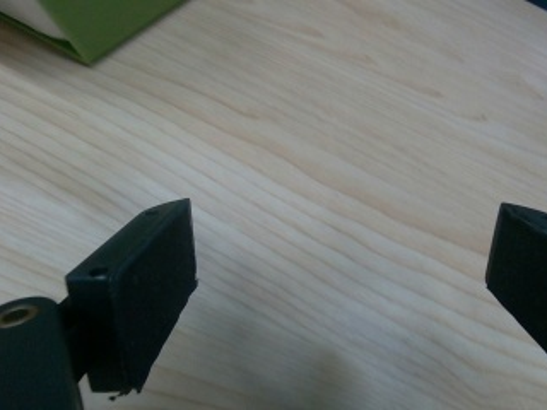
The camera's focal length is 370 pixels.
- 3D dist the spot at pixel (x=412, y=110) to the green lid at pixel (x=103, y=21): 16.3 cm
- the green lid at pixel (x=103, y=21) distance from viewpoint: 16.3 cm
- the spot at pixel (x=445, y=275) camera range: 15.1 cm
- the spot at pixel (x=373, y=248) distance from viewpoint: 15.1 cm
- viewer distance to the spot at pixel (x=412, y=110): 21.1 cm
- the spot at pixel (x=359, y=175) camera range: 17.3 cm
